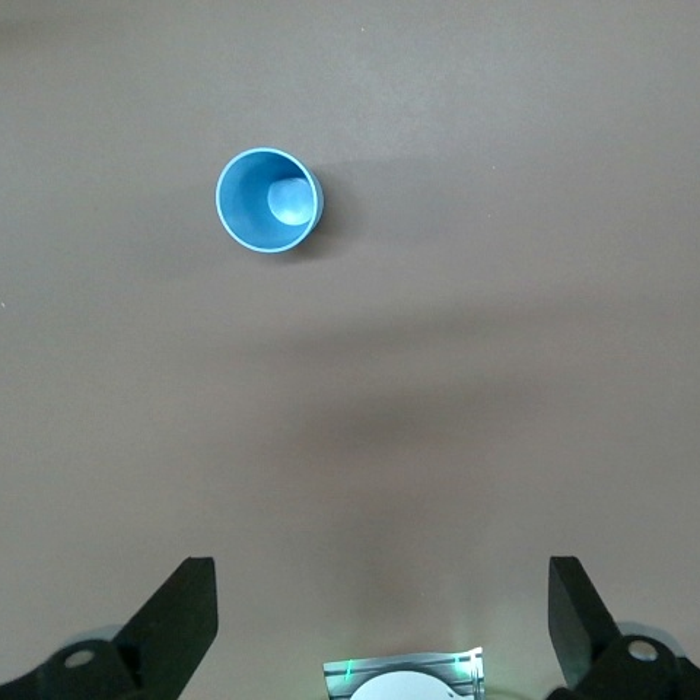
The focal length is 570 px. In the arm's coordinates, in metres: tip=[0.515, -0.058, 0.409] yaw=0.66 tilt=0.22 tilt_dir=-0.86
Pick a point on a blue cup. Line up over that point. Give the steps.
Blue cup: pixel (267, 196)
Spot straight below the gripper: (404, 291)
Gap right in the image ≈ -0.127 m
Gap up in the image ≈ 0.095 m
Image right, in the arm's axes = (cos(yaw), sin(yaw)) = (cos(0.66), sin(0.66)) = (0.790, 0.613)
Image up, in the arm's axes = (-sin(yaw), cos(yaw)) = (-0.613, 0.790)
Move = gap right × image right + gap up × image up = -0.127 × (0.790, 0.613) + 0.095 × (-0.613, 0.790) = (-0.159, -0.003) m
Goal = tip + move = (0.515, -0.058) + (-0.159, -0.003) = (0.356, -0.061) m
Distance to move = √((-0.159)² + (-0.003)²) = 0.159 m
Lined up to begin with (within 0.02 m)? 0.159 ≥ 0.02, so no
